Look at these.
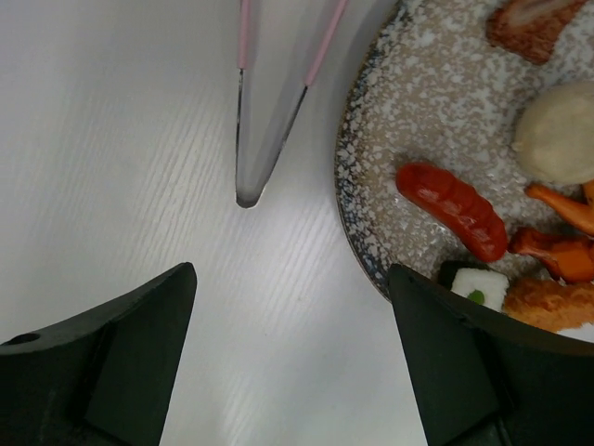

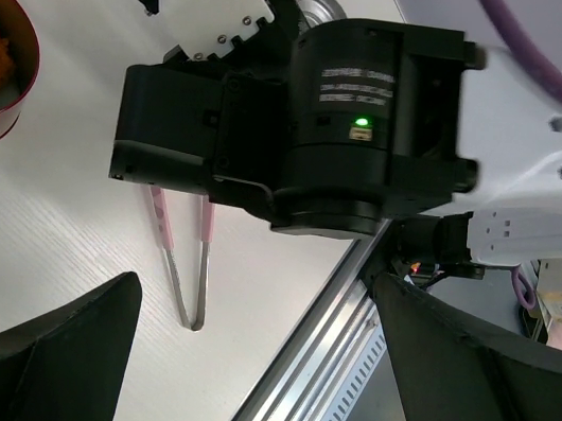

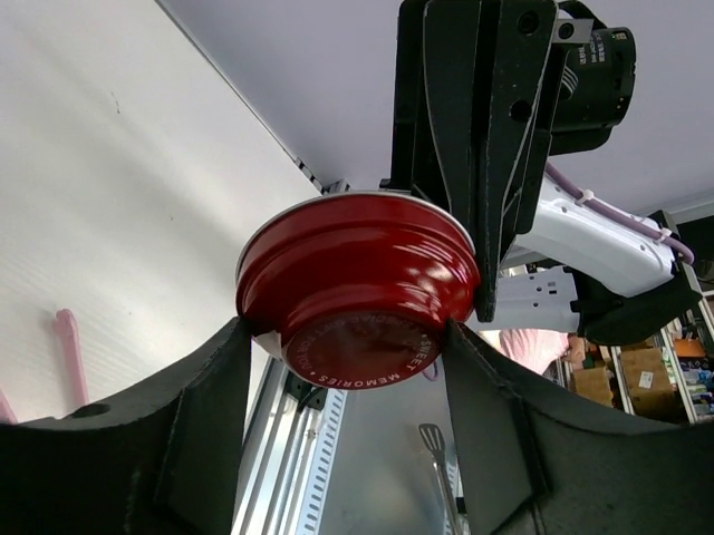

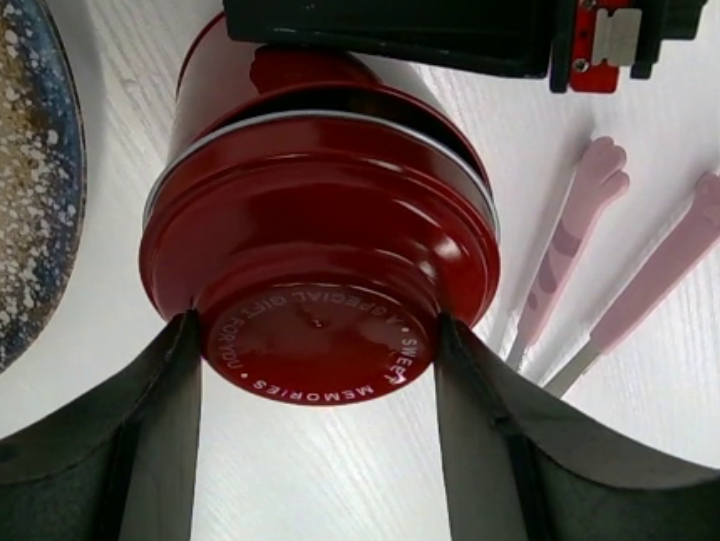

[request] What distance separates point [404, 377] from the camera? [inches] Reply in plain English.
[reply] Looking through the camera, point [404, 377] is about 6.0 inches away.
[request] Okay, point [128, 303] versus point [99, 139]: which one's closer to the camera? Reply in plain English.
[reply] Between point [128, 303] and point [99, 139], the one that comes first in depth is point [99, 139].
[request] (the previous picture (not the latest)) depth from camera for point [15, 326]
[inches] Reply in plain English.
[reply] From the lens, point [15, 326] is about 12.9 inches away.
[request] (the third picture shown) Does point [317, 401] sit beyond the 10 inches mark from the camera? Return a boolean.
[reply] True
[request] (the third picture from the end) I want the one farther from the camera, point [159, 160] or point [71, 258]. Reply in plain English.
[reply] Of point [159, 160] and point [71, 258], the more remote from the camera is point [71, 258].
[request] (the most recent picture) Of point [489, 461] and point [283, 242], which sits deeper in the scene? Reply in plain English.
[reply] Of the pair point [489, 461] and point [283, 242], the one farther out is point [283, 242].
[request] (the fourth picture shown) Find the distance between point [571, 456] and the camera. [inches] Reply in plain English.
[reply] The camera sees point [571, 456] at a depth of 3.0 inches.
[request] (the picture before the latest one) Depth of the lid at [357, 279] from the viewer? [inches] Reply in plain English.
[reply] The z-distance from the camera to the lid at [357, 279] is 4.9 inches.
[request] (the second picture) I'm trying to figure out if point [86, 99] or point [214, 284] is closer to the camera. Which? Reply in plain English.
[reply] Looking at point [86, 99] and point [214, 284], the camera sits closer to point [86, 99].
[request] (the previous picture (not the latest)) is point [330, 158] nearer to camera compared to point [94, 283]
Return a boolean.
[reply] False
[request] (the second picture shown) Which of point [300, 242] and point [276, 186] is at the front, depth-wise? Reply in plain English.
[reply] Out of point [300, 242] and point [276, 186], closest to the camera is point [276, 186].
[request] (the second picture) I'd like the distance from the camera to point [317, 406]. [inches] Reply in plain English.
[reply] Measured from the camera, point [317, 406] is 19.4 inches away.
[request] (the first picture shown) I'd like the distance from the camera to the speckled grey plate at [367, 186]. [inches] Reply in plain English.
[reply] The depth of the speckled grey plate at [367, 186] is 9.3 inches.
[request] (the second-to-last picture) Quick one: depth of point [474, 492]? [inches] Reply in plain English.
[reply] The depth at point [474, 492] is 4.2 inches.
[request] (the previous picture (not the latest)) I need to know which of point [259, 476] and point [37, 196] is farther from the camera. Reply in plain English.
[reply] Between point [259, 476] and point [37, 196], the more distant from the lens is point [259, 476].
